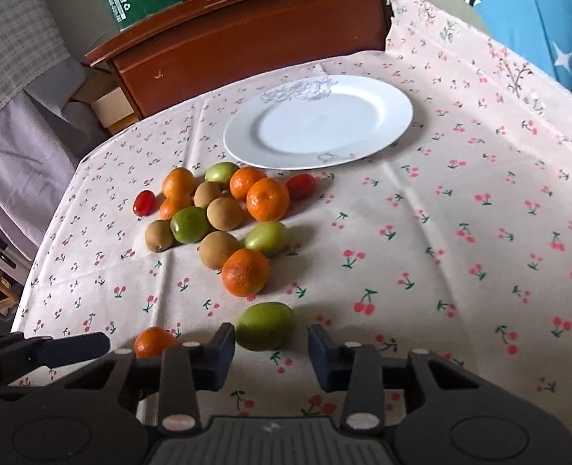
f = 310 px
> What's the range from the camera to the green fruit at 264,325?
The green fruit at 264,325 is at a depth of 0.163 m.
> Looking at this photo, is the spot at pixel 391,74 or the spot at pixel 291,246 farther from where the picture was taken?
Between the spot at pixel 391,74 and the spot at pixel 291,246, the one lying at greater depth is the spot at pixel 391,74.
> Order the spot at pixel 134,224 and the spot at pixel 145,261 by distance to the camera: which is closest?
Between the spot at pixel 134,224 and the spot at pixel 145,261, the one more in the foreground is the spot at pixel 145,261.
